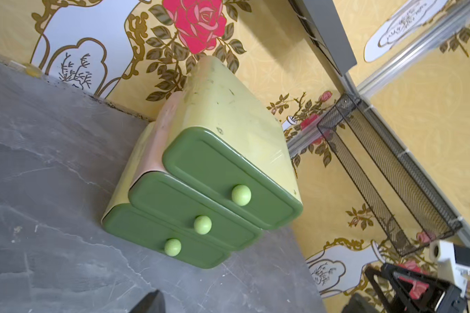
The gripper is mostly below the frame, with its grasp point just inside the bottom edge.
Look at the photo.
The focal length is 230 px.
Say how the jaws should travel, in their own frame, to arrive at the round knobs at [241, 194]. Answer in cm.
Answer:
1.0 centimeters to the left; 5.5 centimeters down; 17.2 centimeters forward
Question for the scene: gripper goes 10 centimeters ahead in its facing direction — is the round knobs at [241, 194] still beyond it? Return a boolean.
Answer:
true
